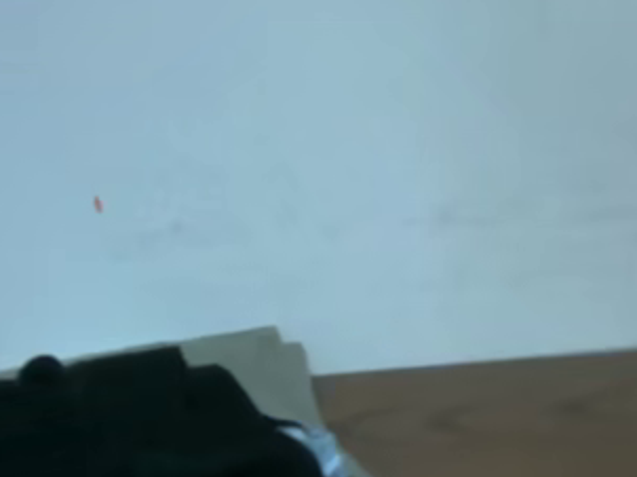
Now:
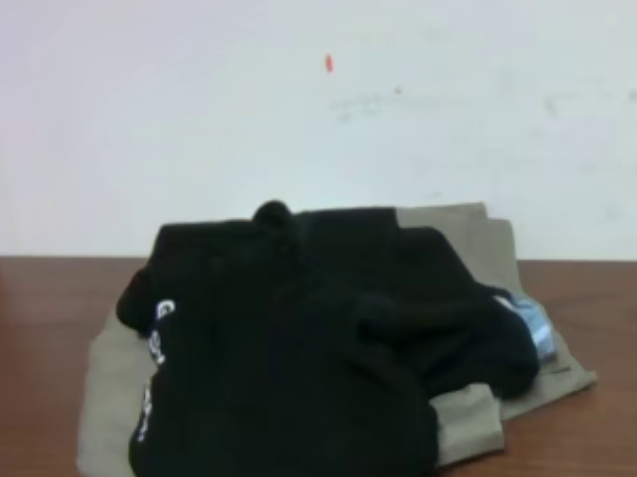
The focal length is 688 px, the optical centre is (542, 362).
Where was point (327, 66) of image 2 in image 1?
[97, 207]
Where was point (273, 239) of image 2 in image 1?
[43, 406]
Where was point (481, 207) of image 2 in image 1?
[273, 331]
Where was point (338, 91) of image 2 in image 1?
[108, 231]
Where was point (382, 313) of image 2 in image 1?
[166, 473]
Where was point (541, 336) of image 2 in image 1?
[332, 467]
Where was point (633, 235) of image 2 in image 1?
[423, 343]
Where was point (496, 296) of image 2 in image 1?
[287, 428]
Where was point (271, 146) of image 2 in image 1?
[35, 288]
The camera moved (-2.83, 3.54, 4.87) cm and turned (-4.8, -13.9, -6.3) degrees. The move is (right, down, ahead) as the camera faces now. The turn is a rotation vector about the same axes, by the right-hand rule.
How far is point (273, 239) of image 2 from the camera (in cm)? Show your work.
Match in image 1: (43, 406)
Lens distortion: too large to triangulate
Estimated depth ≈ 42.3 cm
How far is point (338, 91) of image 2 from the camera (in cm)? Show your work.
Match in image 1: (108, 231)
Lens distortion: small
Corrected for the turn = (108, 231) rotated by (4.8, 13.9, 6.3) degrees = (325, 153)
Parallax in y = 153 − 91 = 62 px
Pixels from centre = 153 − 362 = -209 px
Depth = (focal length × move down − pixels from centre × move ahead) / parallax = (688 × 3.54 − (-209) × 4.87) / 62 = (2435.52 − (-1017.83)) / 62 = 3453.35 / 62 = 55.7 cm
